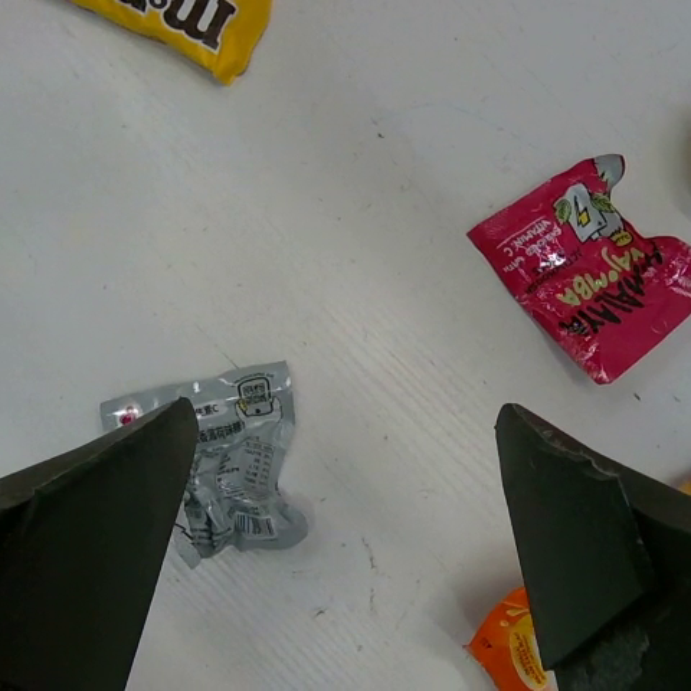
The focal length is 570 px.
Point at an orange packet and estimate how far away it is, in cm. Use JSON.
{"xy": [504, 647], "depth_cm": 24.7}
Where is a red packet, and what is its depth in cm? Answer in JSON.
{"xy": [606, 288], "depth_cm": 28.9}
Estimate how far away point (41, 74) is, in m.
0.29
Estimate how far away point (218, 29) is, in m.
0.28
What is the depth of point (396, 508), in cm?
28.1
